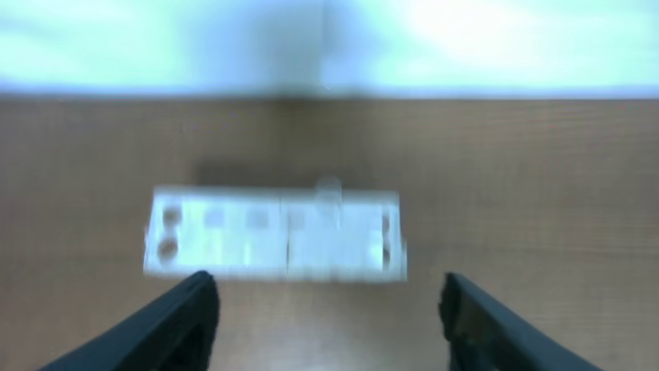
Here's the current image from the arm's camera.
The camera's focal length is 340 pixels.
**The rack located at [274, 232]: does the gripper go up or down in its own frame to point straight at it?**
down

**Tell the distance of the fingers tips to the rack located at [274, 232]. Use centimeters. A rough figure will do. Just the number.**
14

